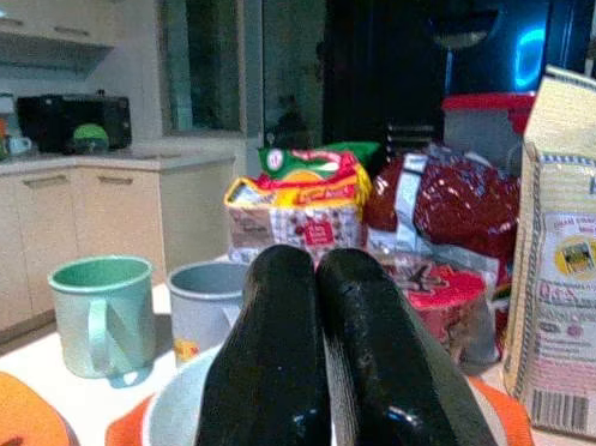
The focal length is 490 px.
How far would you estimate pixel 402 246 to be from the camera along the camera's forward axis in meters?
0.431

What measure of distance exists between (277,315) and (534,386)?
295mm

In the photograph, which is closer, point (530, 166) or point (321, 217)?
point (530, 166)

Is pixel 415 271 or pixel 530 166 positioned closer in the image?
pixel 530 166

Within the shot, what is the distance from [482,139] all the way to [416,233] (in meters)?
0.115

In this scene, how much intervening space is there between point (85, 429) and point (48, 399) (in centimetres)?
5.1

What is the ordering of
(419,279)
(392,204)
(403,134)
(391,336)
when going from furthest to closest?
1. (403,134)
2. (392,204)
3. (419,279)
4. (391,336)

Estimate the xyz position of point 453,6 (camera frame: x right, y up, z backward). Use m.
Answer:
(0.163, 0.227, -0.515)

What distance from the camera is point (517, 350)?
0.320 meters

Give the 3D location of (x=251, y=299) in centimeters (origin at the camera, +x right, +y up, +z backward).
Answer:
(-0.8, -1.2, -7.8)

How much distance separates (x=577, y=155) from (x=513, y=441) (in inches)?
6.54

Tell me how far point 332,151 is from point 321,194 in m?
0.097

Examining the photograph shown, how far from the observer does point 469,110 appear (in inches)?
18.39

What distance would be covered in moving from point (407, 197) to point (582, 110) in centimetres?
14.5

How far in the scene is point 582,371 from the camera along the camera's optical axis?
11.60 inches

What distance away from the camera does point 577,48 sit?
0.480 metres

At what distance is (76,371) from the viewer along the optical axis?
14.57 inches

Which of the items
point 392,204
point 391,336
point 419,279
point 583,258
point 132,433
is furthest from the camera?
point 392,204

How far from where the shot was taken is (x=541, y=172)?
293mm

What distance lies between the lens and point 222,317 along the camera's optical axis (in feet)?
1.104

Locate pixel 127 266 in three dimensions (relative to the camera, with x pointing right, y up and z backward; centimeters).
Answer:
(-14.9, -3.8, -41.9)

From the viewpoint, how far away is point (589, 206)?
27.7cm

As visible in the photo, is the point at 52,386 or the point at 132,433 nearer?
the point at 132,433
